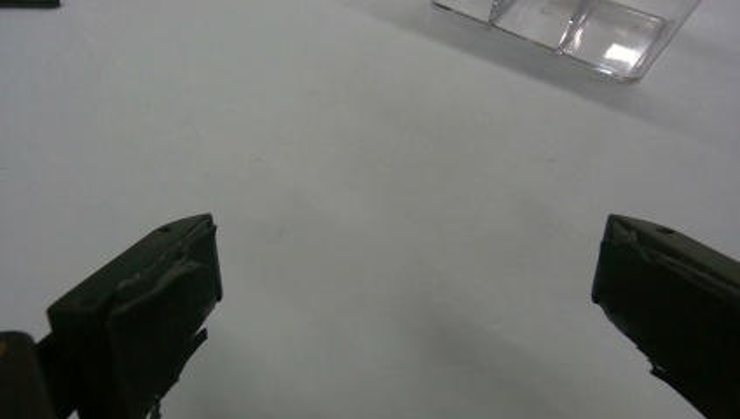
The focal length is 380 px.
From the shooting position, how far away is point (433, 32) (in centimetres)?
22.5

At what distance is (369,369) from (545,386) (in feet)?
0.210

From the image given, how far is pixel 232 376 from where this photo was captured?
0.475 feet

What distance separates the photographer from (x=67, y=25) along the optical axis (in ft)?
0.839

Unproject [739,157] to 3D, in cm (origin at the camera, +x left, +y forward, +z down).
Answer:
(-16.9, 17.3, -2.3)

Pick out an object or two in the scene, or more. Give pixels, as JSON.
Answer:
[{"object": "clear organizer", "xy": [566, 27]}]

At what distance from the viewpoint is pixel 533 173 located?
0.176 metres

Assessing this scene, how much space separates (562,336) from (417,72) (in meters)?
0.149

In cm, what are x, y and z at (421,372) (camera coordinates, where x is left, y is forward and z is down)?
(-1.9, 14.1, 6.1)

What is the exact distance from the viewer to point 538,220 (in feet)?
0.543

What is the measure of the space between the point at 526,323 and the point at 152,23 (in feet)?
0.930

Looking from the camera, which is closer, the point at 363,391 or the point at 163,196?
the point at 363,391

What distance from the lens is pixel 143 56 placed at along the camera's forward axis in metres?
0.235

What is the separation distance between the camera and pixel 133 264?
0.066 metres

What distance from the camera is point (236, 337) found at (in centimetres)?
15.1

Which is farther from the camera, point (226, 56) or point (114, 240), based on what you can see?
point (226, 56)

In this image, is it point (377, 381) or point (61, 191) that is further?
point (61, 191)

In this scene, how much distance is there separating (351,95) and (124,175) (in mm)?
124
